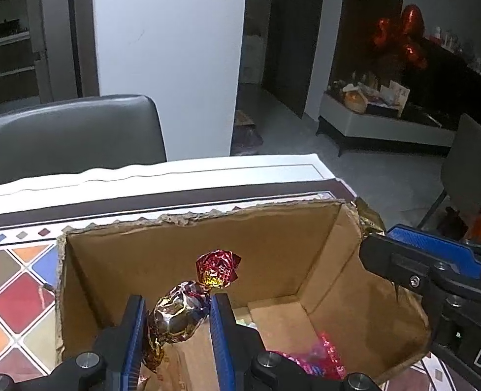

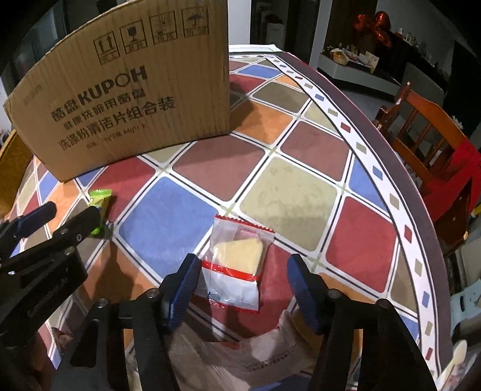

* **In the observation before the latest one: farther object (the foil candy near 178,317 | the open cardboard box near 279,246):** open cardboard box
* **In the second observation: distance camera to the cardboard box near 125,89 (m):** 0.100
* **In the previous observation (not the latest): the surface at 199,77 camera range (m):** 1.200
